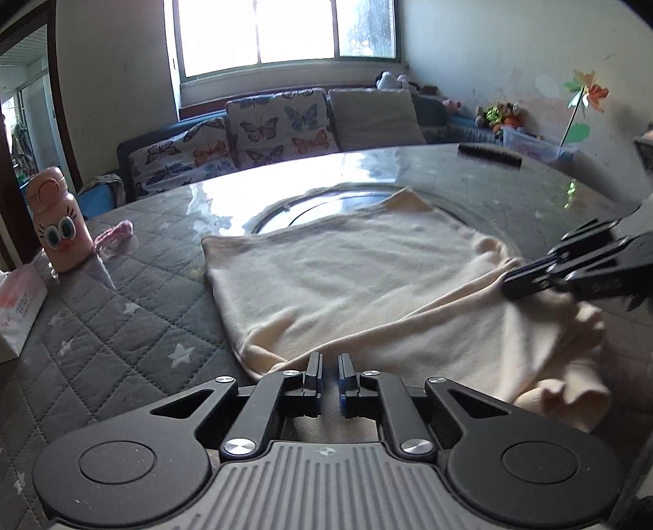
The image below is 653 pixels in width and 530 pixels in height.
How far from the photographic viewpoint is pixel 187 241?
356 millimetres

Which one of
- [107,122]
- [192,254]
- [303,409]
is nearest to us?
[303,409]

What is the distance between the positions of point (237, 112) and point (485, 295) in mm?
1790

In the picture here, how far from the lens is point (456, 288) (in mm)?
236

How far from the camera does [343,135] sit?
178.1 centimetres

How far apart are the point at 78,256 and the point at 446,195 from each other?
56.2cm

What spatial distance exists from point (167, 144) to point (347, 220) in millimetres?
1613

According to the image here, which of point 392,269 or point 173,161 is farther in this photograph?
point 173,161

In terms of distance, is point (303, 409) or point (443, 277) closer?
point (303, 409)

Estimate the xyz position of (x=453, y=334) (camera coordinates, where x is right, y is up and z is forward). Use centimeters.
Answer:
(8.5, -3.4, 19.7)

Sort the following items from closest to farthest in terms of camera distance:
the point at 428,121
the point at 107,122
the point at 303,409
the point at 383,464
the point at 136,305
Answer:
the point at 383,464 → the point at 303,409 → the point at 136,305 → the point at 107,122 → the point at 428,121

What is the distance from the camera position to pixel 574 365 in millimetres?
157

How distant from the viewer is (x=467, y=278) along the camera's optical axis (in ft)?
0.866

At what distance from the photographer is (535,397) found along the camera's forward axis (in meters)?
0.128

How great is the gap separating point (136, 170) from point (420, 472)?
1.912 metres

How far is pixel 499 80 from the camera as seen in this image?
156.1cm

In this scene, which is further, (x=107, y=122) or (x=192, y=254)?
(x=107, y=122)

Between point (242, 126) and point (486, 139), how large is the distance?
1571mm

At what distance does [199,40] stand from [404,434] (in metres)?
2.965

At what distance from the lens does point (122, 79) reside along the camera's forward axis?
1.241m

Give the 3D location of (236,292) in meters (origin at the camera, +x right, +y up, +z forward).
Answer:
(-0.083, -0.005, 0.260)

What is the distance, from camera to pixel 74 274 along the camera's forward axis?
0.322m

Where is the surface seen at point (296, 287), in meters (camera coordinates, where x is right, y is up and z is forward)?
(-0.030, -0.001, 0.269)
